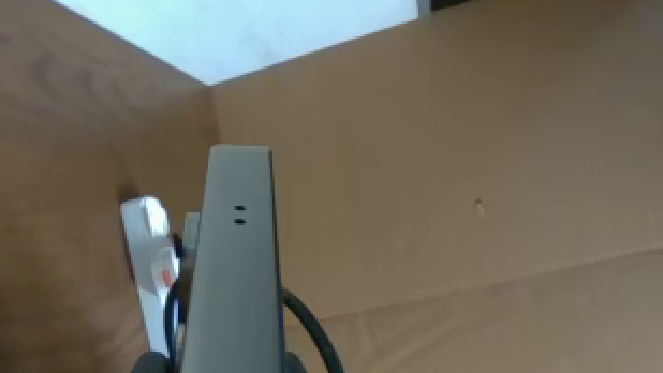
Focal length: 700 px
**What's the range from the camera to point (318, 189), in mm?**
1081 mm.

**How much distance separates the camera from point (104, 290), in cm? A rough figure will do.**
62 cm.

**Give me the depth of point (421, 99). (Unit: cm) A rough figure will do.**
106 cm.

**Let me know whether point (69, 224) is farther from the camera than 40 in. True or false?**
False.

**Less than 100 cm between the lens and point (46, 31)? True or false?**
True.

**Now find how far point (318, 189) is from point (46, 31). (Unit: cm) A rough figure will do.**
54 cm.

